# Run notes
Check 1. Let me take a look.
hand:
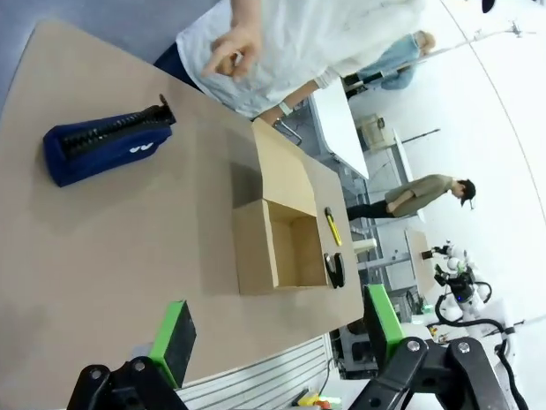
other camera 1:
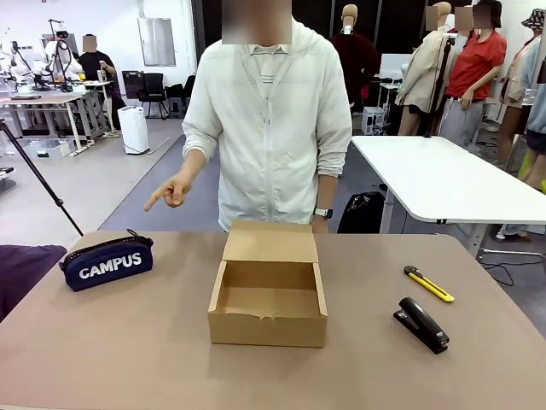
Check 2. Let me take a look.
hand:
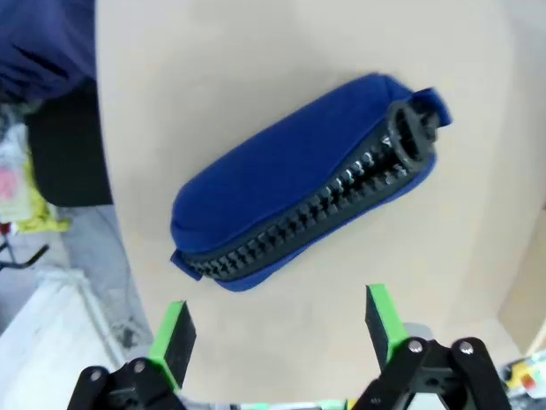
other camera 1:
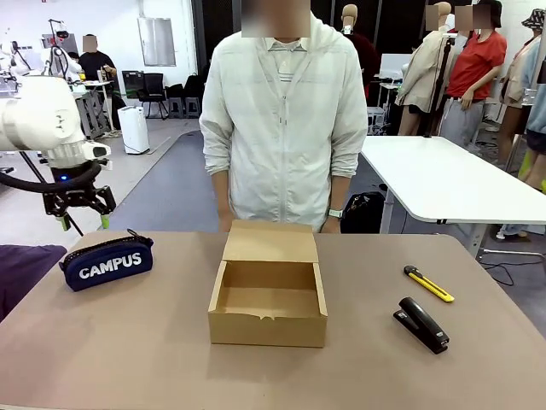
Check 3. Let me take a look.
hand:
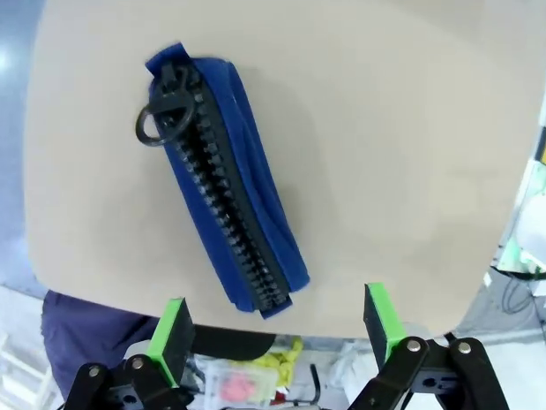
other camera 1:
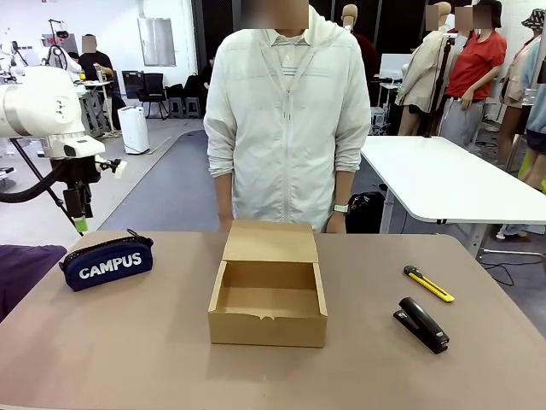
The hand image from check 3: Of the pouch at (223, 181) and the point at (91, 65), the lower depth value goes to the pouch at (223, 181).
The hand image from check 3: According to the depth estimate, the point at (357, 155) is 0.30 meters from the camera.
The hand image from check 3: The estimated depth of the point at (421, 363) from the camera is 0.08 meters.
